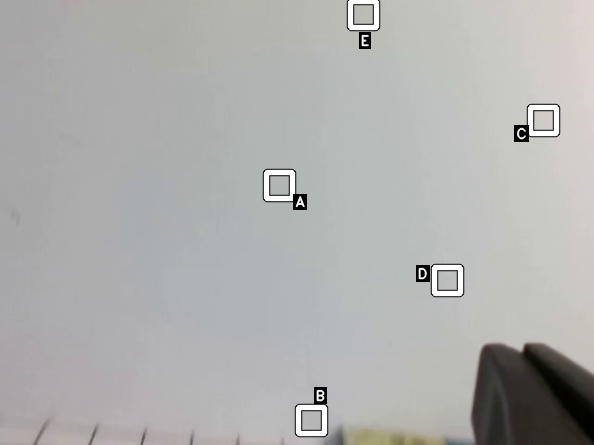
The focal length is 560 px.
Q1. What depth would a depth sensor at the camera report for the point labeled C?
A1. Roughly 52.4 cm.

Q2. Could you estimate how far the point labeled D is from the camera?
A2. It's roughly 55.6 cm from the lens.

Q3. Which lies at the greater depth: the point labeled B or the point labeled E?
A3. The point labeled B is further away.

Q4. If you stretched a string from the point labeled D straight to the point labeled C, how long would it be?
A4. My estimate is 17.3 cm.

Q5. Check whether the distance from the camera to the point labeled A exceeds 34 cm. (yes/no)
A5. yes

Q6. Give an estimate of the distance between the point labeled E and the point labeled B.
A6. About 39.2 cm, straight-line.

